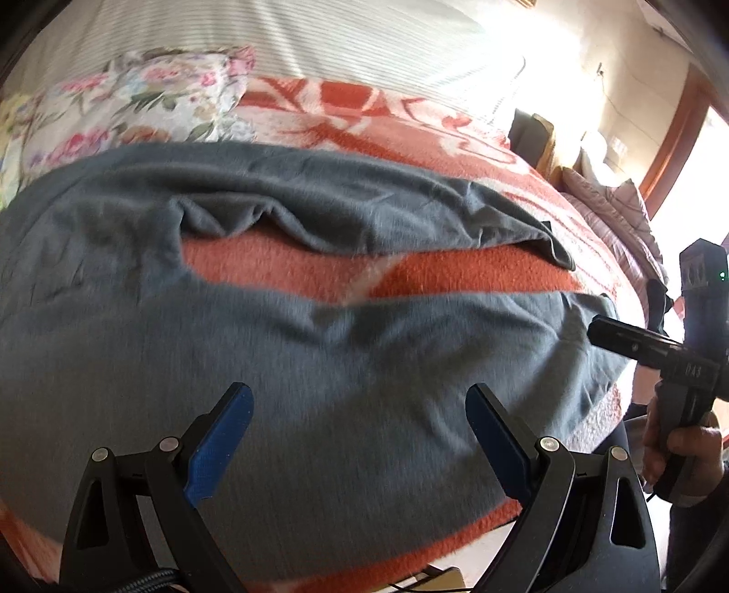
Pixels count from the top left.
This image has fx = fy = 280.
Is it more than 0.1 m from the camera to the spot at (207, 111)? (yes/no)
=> Yes.
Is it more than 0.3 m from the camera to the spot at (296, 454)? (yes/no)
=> No.
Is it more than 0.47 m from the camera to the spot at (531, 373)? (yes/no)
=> No.
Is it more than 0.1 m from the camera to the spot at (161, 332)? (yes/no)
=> Yes.
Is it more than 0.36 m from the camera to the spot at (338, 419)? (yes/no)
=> No.
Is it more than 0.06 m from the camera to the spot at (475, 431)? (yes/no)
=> Yes.
